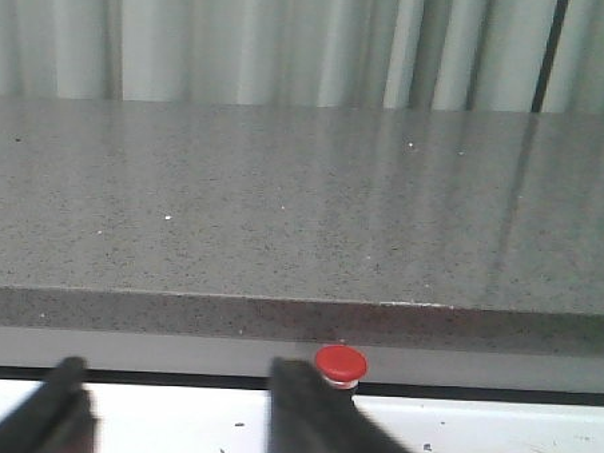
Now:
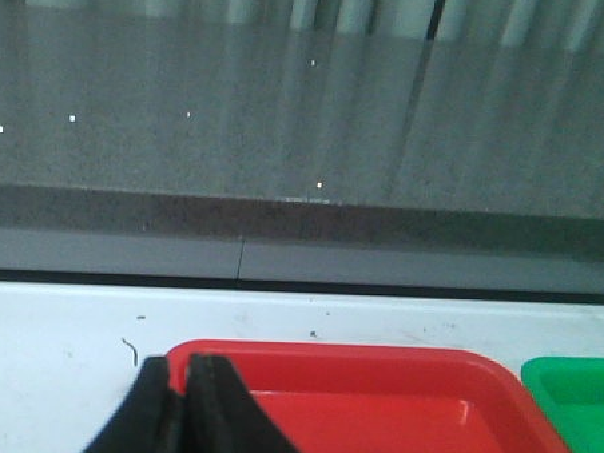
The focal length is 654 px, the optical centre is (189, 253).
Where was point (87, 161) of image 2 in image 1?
[183, 262]
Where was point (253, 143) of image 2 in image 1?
[351, 238]
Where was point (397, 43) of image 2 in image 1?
[500, 118]
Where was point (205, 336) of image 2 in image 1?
hidden
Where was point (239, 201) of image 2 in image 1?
[340, 304]
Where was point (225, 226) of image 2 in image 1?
[325, 329]
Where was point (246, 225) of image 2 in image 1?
[348, 328]
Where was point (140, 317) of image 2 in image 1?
[239, 424]
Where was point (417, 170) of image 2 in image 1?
[534, 264]
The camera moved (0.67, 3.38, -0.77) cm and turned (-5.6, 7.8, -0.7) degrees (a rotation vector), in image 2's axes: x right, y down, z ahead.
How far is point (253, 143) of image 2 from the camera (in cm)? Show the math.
Same point in image 1: (351, 238)
Lens distortion: small
Without the rotation = (351, 238) rotated by (5.6, -7.8, 0.7) degrees = (260, 176)
Shift in y = 176 − 143 = 33 px
Pixels from centre = 176 − 253 = -77 px
Depth = (focal length × move down − pixels from centre × move ahead) / shift = (654 × 3.38 − (-77) × (-0.77)) / 33 = (2210.52 − 59.29) / 33 = 2151.23 / 33 = 65.2 cm
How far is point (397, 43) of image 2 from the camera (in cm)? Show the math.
Same point in image 1: (500, 118)
Lens distortion: small
Without the rotation = (500, 118) rotated by (5.6, -7.8, 0.7) degrees = (405, 62)
Shift in y = 62 − 43 = 19 px
Pixels from centre = 62 − 253 = -191 px
Depth = (focal length × move down − pixels from centre × move ahead) / shift = (654 × 3.38 − (-191) × (-0.77)) / 19 = (2210.52 − 147.07) / 19 = 2063.45 / 19 = 108.6 cm
